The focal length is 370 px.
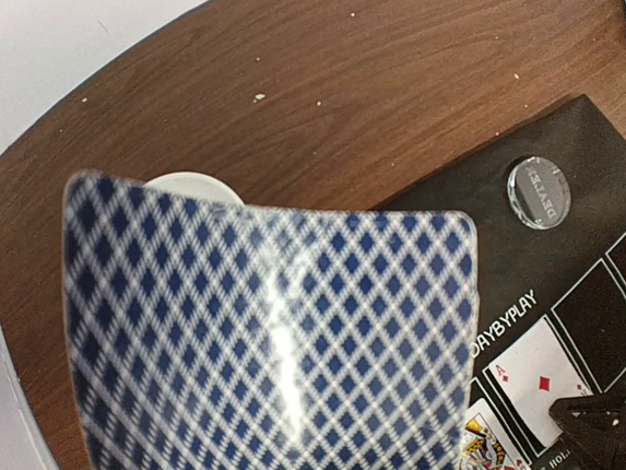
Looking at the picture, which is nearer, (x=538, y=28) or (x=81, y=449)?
(x=81, y=449)

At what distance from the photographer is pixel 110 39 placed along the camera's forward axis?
34.0 cm

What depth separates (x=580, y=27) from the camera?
12.51 inches

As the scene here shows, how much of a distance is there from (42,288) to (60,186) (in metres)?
0.104

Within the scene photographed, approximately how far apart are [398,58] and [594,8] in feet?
1.072

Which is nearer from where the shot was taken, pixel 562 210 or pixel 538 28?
pixel 562 210

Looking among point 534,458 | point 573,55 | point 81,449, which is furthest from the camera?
point 573,55

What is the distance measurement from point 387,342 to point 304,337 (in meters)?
0.012

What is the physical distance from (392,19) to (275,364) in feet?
1.250

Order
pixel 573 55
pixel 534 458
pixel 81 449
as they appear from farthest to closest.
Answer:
pixel 573 55 > pixel 81 449 > pixel 534 458

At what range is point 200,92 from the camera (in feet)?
1.067

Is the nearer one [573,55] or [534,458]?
[534,458]

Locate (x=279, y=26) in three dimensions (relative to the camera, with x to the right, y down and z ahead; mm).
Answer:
(-37, -216, 339)

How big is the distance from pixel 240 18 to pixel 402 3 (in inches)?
6.93

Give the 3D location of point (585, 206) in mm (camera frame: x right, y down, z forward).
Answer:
(236, -26, 259)

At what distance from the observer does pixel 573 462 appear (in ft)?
0.687

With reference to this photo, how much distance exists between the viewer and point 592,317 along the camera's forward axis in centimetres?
23.8

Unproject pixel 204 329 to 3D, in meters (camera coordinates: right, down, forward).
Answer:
(-0.016, 0.014, 0.050)

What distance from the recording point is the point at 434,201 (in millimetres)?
273

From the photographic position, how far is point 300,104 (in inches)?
12.24

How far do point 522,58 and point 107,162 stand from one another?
0.432 metres

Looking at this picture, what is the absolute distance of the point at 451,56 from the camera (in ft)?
1.029

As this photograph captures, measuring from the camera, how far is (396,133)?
29.6cm
